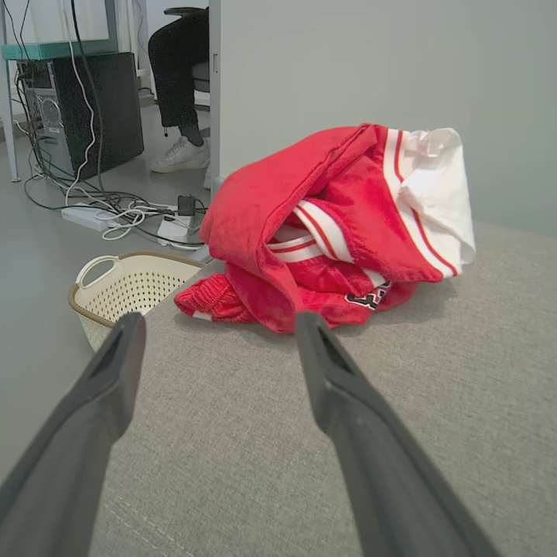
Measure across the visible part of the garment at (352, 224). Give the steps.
Real size: about 20.0 cm
Edges: (207, 243), (470, 210)
Apparent size = sqrt((470 - 207)^2 + (243 - 210)^2) = 265 px
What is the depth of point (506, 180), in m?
0.630
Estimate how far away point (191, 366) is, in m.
0.265
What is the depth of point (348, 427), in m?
0.072
